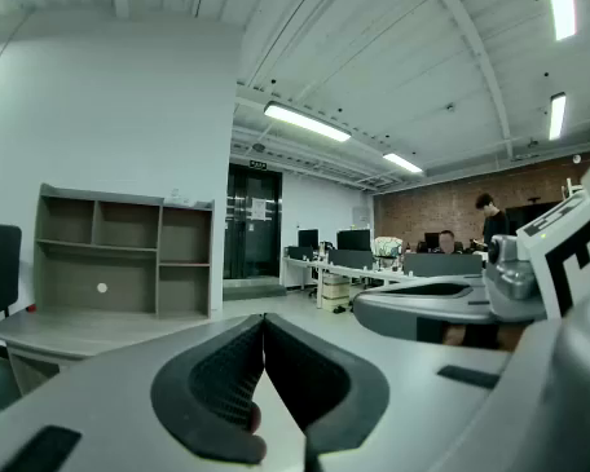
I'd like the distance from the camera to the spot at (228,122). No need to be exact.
It's 41 inches away.
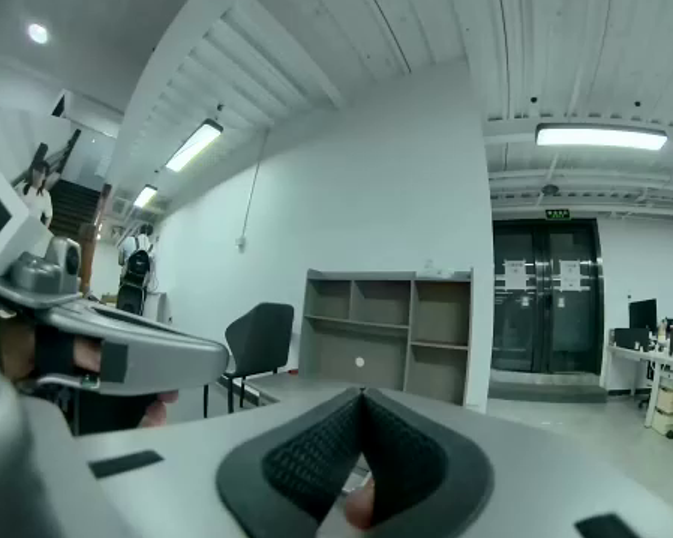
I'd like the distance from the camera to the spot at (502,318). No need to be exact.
It's 110 inches away.
